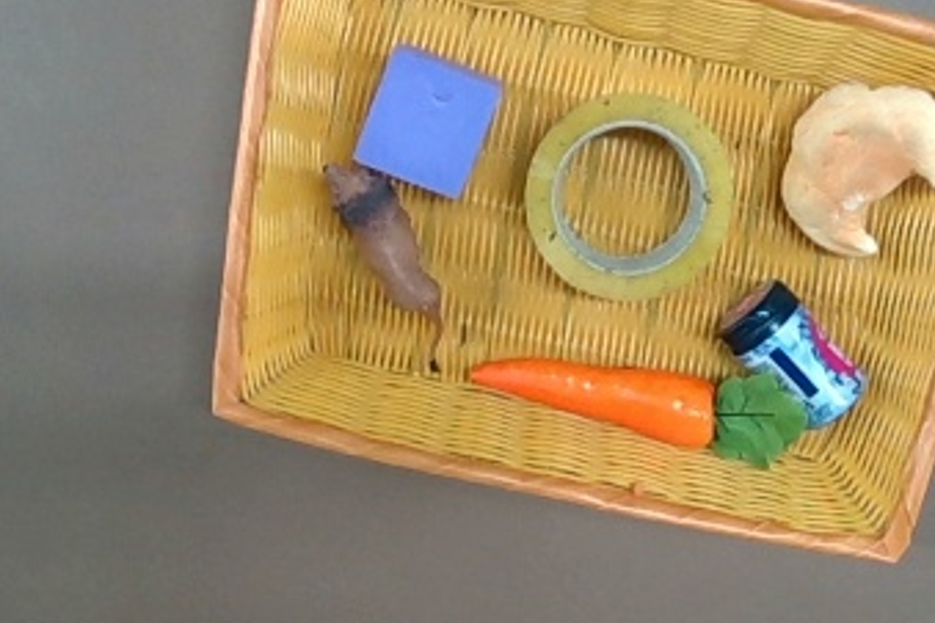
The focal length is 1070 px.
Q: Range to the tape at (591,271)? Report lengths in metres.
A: approx. 0.582m
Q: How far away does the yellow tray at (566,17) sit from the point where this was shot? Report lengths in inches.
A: approx. 23.4in
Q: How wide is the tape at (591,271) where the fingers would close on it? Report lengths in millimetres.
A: approx. 111mm
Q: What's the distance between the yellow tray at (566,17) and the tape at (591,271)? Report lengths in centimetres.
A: approx. 14.3cm
